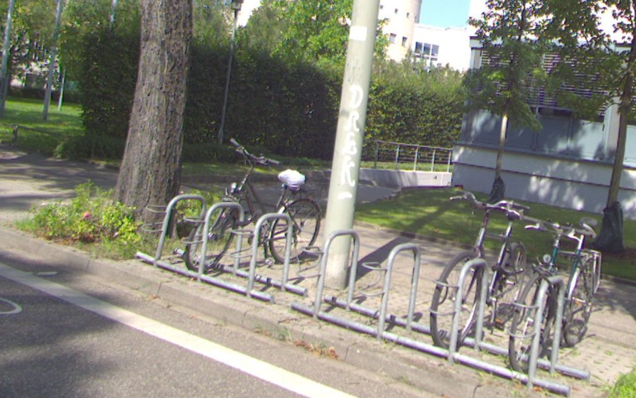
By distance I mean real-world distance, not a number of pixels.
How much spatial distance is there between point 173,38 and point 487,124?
12425mm

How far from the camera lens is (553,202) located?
17224mm

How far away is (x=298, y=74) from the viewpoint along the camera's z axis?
20.8m

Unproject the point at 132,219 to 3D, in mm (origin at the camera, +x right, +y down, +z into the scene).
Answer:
(-1874, 177, 7672)

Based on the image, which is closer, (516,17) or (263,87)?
(516,17)

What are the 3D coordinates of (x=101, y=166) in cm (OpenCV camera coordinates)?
(-429, -67, 1501)

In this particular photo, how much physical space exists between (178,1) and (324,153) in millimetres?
15530

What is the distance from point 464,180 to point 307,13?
50.5ft

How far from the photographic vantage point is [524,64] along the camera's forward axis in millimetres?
14784

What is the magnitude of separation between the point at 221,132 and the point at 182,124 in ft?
36.7

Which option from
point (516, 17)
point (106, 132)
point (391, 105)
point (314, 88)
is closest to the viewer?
point (516, 17)

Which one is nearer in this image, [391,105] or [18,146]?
[18,146]

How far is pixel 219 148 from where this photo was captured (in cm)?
1878

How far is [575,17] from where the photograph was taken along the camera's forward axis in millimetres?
9681

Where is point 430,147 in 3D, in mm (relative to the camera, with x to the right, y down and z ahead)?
(4501, -1968, 27526)

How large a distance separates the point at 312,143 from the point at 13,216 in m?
13.6

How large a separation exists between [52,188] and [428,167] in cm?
1766

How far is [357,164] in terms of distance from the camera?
6.50m

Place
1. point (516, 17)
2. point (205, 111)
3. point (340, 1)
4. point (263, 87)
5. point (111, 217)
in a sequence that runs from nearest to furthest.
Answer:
point (111, 217) < point (516, 17) < point (205, 111) < point (263, 87) < point (340, 1)

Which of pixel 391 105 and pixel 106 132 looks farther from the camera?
pixel 391 105

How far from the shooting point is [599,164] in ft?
53.8

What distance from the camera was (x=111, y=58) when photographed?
1713cm

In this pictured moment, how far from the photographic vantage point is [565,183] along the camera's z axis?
1705 centimetres
